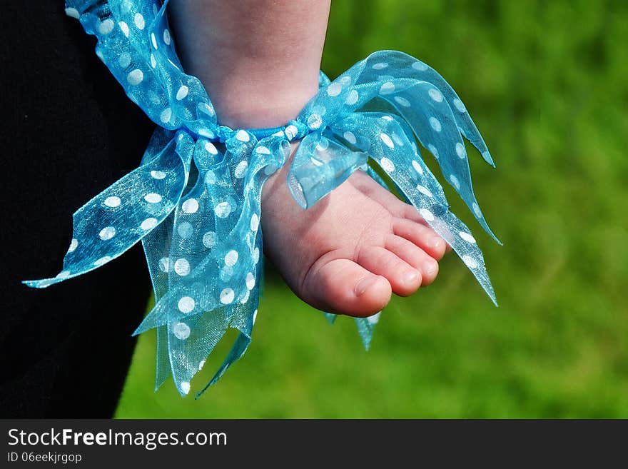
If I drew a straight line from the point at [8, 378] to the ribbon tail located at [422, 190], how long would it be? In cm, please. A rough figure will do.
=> 14 centimetres
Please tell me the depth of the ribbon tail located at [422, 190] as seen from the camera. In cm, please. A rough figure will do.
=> 38 centimetres
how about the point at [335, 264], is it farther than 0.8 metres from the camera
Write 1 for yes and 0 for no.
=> 0
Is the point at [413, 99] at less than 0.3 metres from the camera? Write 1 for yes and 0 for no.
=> 0
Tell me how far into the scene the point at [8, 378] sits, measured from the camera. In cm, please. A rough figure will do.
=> 34 centimetres
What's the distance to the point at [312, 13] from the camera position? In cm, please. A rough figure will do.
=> 37 centimetres
